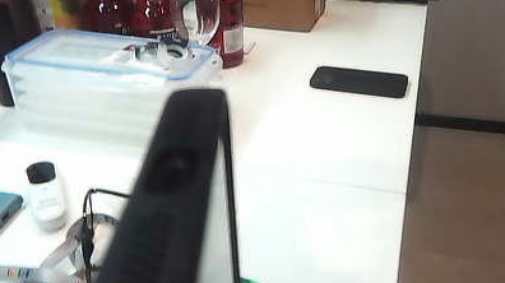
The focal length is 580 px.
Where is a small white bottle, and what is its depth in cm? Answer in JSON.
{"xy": [45, 191], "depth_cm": 69.7}
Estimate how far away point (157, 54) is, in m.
0.804
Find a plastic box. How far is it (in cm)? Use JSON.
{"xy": [79, 83], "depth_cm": 80.7}
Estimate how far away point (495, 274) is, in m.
1.607
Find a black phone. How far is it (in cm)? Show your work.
Location: (329, 77)
Opposite edges: (313, 76), (407, 87)
Span in the image = √((407 − 313)² + (87 − 76)²) = 95 px
Actual span ≈ 16.2 cm
Depth = focal length × actual span ÷ span in the image = 580 × 16.2 ÷ 95 = 98.9 cm
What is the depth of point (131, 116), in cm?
81.3
